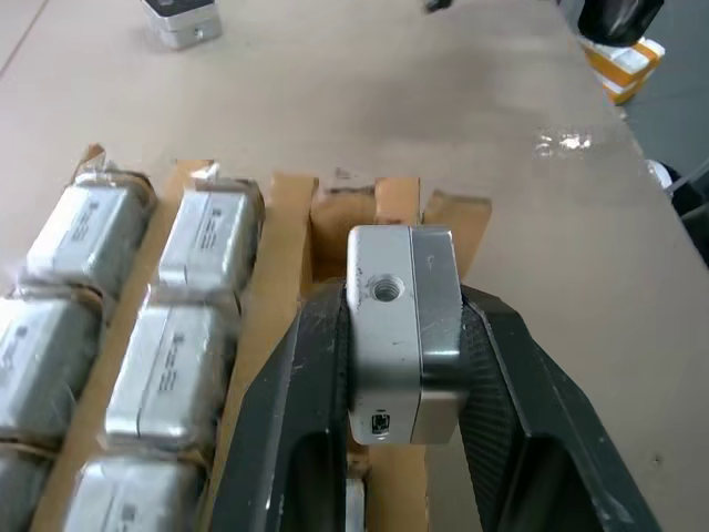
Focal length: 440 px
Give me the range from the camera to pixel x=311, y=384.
approximately 6.2 cm

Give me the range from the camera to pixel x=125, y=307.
approximately 15.0 cm

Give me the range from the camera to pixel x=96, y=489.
approximately 10.7 cm

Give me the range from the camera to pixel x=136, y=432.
approximately 11.5 cm

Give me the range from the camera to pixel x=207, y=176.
approximately 16.1 cm

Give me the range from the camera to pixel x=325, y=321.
approximately 7.5 cm

